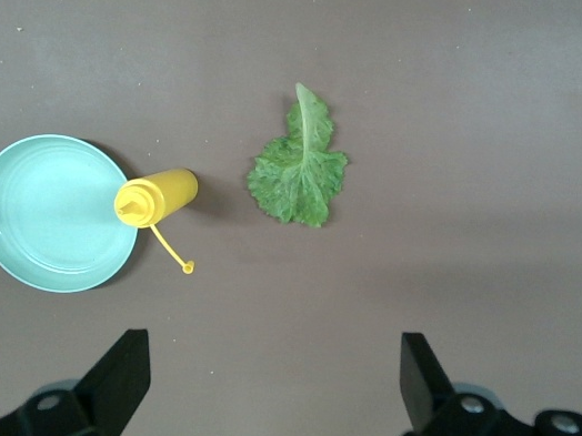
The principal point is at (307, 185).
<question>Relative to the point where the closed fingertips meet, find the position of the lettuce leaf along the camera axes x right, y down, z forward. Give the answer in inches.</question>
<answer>[-0.1, -2.7, 14.3]</answer>
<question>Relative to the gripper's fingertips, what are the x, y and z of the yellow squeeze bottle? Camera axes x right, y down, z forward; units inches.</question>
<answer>[-5.4, -1.8, 8.9]</answer>
